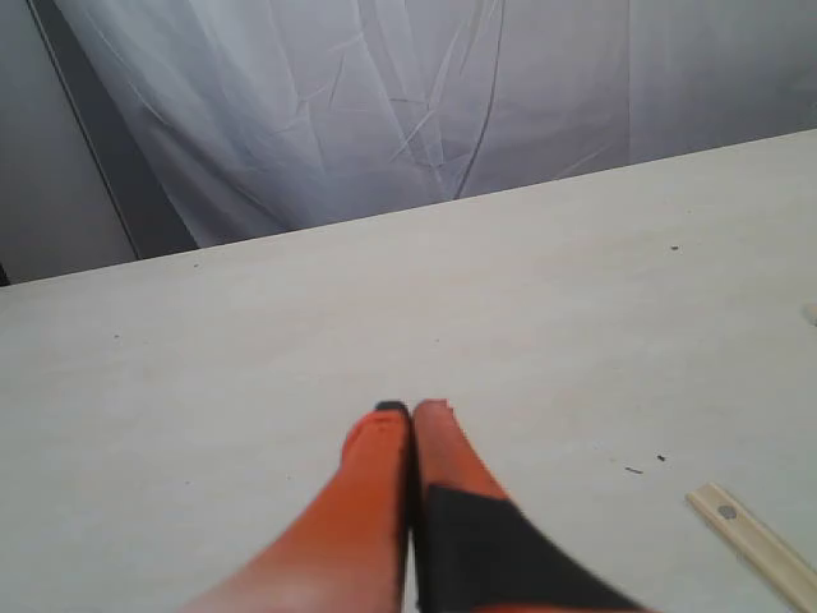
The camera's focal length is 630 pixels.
the plain wooden stick at (x=775, y=561) horizontal side vs hand:
right
sensor-to-plain wooden stick at (x=775, y=561) distance (centimeters):
28.2
